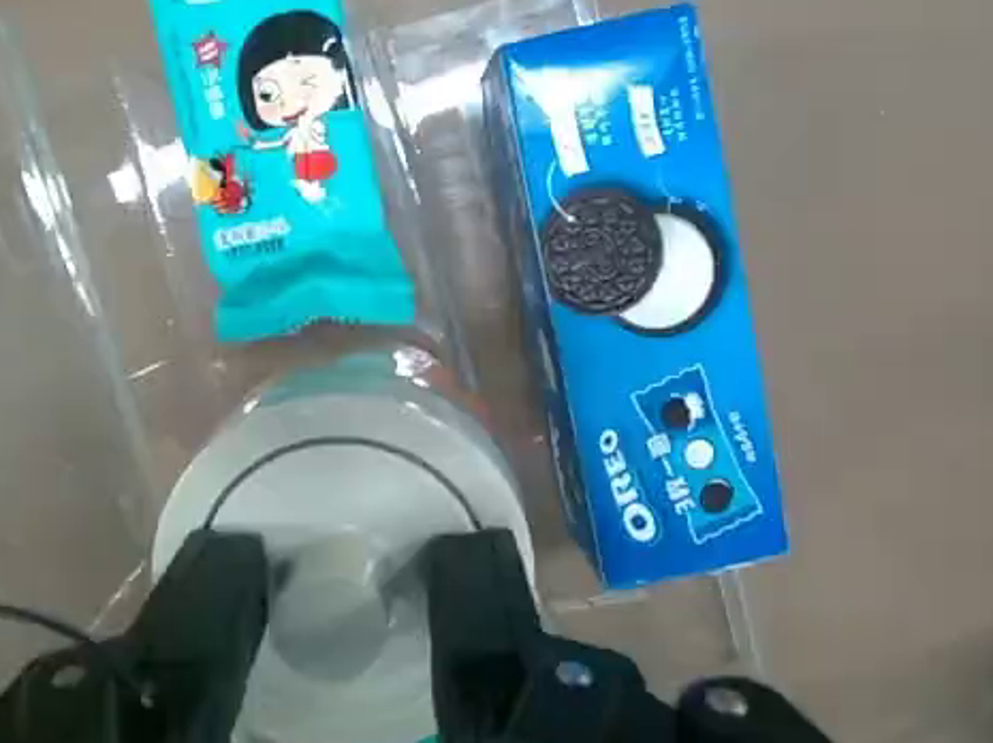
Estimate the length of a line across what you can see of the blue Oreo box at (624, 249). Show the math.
Physical span ≈ 17.2 cm
Endpoints: (582, 28), (686, 573)
Apparent span = √((686 - 582)² + (573 - 28)²) = 555 px
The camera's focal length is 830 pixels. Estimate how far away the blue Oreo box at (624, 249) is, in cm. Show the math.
Distance = focal length × physical span / apparent span = 830 × 17.2 / 555 = 25.7 cm
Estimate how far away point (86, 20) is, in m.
0.321
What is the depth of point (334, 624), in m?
0.150
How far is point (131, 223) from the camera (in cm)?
32.9
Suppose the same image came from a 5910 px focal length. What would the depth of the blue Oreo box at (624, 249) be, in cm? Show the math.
Distance = focal length × physical span / apparent span = 5910 × 17.2 / 555 = 183.2 cm
